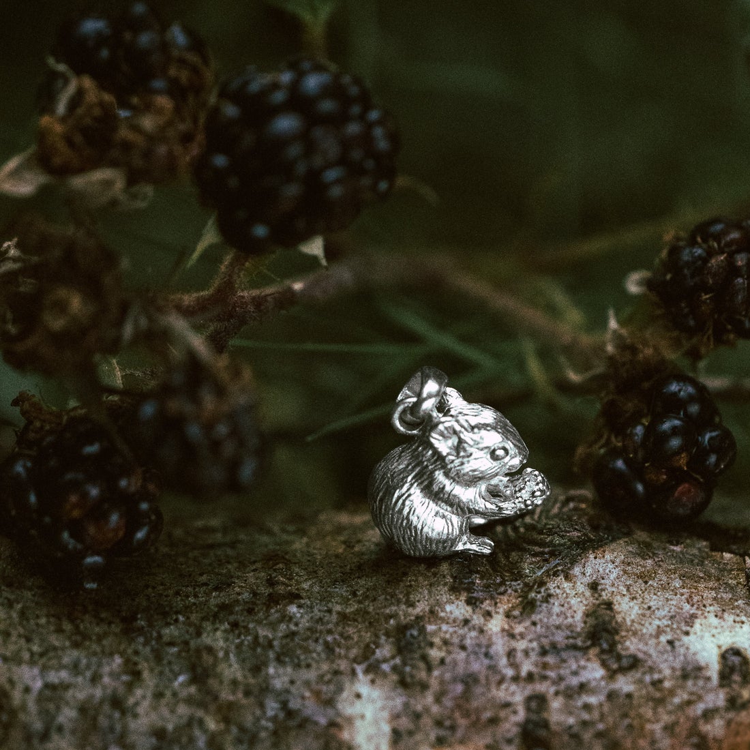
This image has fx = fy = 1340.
- Please tell me the depth of the blackberry at 294,155 as seen from the camera.
- About 4.3 inches from the camera.
- How wide is the blackberry at 294,155, so I know how far to open the claw?
- The blackberry at 294,155: about 0.6 inches.
- Let's figure out how wide the silver dormouse pendant is.
- 0.6 inches, roughly.
- The silver dormouse pendant at 448,471 from the blackberry at 294,155, distance?
- They're about 1.2 inches apart.
- distance from camera to the silver dormouse pendant?
- It's 4.8 inches away.
